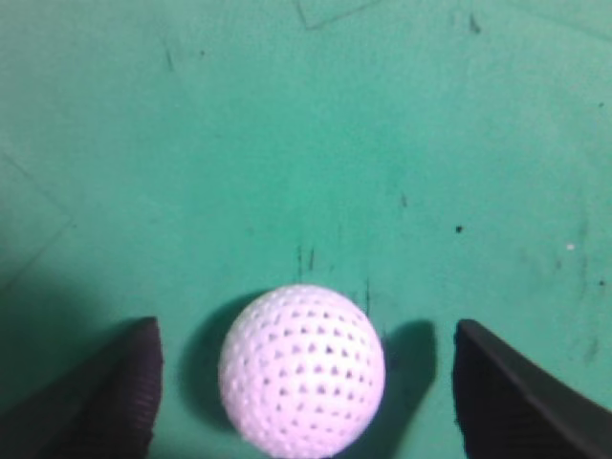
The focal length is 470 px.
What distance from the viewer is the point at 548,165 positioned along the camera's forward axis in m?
0.130

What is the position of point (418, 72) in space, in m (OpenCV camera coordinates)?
(0.030, -0.038, 0.127)

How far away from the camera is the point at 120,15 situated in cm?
12.5

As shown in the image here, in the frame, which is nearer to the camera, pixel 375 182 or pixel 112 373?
pixel 112 373

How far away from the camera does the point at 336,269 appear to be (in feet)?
0.444

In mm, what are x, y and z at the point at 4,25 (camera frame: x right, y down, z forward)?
(-81, -50, 126)

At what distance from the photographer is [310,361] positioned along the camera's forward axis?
0.112m

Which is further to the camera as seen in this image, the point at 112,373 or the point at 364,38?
the point at 364,38

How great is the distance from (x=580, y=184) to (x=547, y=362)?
0.174 feet

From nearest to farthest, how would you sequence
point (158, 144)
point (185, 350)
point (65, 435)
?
1. point (65, 435)
2. point (185, 350)
3. point (158, 144)

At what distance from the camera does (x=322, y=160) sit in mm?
131

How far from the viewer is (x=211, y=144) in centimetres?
13.0

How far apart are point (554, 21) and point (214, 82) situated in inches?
3.59

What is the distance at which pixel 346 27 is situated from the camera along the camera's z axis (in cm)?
12.5

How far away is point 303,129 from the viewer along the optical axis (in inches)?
5.09

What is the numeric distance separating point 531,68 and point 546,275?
0.058 metres

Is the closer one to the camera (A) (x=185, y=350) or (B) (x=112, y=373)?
(B) (x=112, y=373)

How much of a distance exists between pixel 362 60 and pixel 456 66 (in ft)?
0.082

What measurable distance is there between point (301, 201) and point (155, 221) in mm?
42

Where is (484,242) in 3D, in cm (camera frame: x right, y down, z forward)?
(5.0, 0.8, 13.4)

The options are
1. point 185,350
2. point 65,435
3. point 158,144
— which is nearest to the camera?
point 65,435

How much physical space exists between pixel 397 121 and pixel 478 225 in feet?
0.122

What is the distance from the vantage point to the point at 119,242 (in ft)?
0.443
